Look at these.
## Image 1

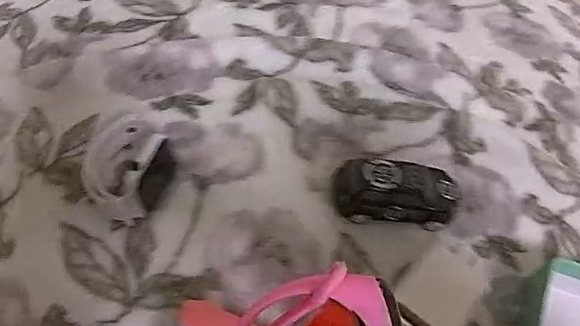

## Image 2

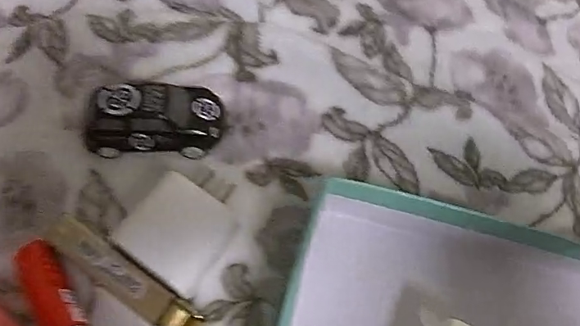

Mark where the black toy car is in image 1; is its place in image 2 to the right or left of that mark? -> left
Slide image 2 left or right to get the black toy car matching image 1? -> right
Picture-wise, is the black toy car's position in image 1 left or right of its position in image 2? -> right
